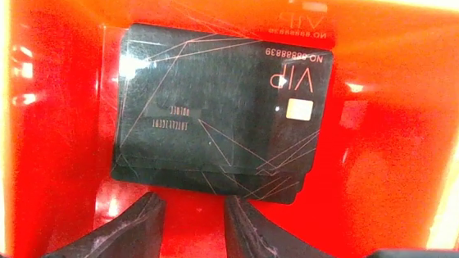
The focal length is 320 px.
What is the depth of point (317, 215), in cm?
15.4
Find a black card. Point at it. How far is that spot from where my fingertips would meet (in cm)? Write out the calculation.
Where the fingertips would meet: pixel (193, 200), depth ≈ 14.9 cm
Black card: pixel (221, 105), depth ≈ 13.6 cm
Forward = object depth - fingertip depth = 13.6 - 14.9 = -1.3 cm
Right of the fingertips ≈ 1.2 cm
Down from the fingertips ≈ -4.2 cm
Straight-line distance = sqrt(forward^2 + right^2 + down^2) = sqrt((-1.3)^2 + 1.2^2 + (-4.2)^2) = 4.6 cm
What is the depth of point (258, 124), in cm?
13.7
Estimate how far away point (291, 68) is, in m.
0.132
